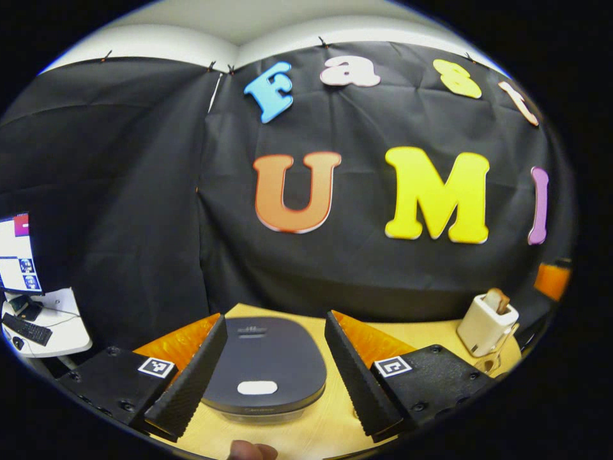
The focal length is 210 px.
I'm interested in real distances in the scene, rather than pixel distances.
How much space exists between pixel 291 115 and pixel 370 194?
1.464 ft

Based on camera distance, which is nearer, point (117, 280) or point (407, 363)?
point (407, 363)

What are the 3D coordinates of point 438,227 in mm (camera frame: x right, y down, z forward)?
(372, -10, 483)

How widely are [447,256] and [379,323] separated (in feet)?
1.094

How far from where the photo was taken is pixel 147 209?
0.626 meters

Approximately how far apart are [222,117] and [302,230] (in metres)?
0.727

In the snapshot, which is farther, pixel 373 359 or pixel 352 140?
pixel 352 140

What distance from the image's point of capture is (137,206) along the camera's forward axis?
23.44 inches

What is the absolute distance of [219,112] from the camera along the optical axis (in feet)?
2.537

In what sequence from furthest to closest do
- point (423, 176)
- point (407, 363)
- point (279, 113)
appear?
point (279, 113) → point (423, 176) → point (407, 363)

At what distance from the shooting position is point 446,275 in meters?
0.493

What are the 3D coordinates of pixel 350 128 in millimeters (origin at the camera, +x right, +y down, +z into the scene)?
(153, -366, 568)

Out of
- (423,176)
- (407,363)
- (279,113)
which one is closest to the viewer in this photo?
(407,363)

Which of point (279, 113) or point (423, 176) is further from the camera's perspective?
point (279, 113)

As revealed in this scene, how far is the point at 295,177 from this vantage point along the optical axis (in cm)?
65.6

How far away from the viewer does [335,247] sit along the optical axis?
0.609 meters

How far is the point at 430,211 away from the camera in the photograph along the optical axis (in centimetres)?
48.8

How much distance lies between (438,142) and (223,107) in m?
0.931

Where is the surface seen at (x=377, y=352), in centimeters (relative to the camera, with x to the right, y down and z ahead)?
(4.1, 7.3, 8.6)

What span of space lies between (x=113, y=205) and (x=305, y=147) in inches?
30.65

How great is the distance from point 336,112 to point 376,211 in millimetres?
402

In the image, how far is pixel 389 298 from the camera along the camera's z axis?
565 millimetres

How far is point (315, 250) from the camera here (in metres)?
0.630
